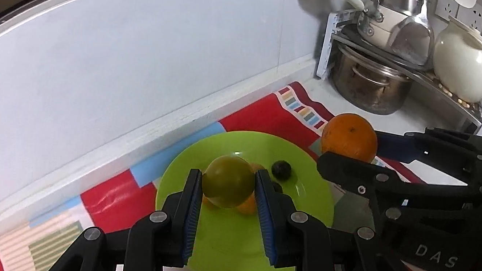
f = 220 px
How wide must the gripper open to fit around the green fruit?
Just about 2.8 cm.
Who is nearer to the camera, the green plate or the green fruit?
The green fruit, by the look of it.
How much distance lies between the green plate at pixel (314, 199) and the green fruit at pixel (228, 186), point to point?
Roughly 19.3 cm in a straight line.
